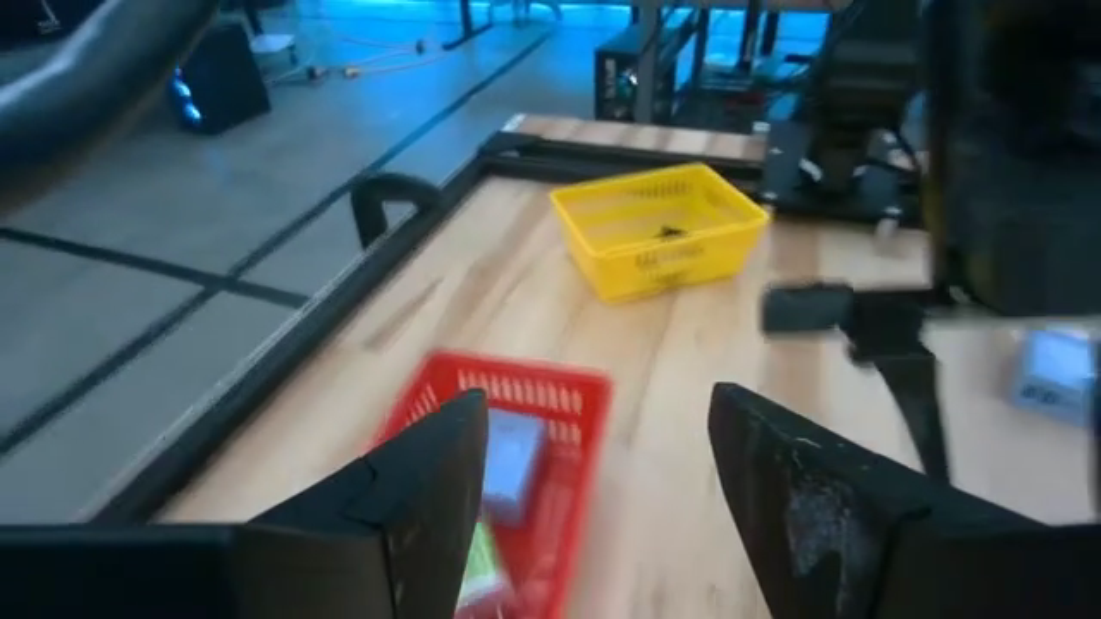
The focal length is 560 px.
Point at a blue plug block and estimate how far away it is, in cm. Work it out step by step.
Pixel: (518, 430)
Endpoints: (509, 525), (518, 415)
Apparent size = √((518 − 509)² + (525 − 415)²) = 110 px
Real size ≈ 6.1 cm
Distance from the camera = focal length × real size ÷ apparent size = 560 × 6.1 ÷ 110 = 31.1 cm
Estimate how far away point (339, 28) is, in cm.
454.9
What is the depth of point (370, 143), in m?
2.906
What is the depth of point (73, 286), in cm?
202.3
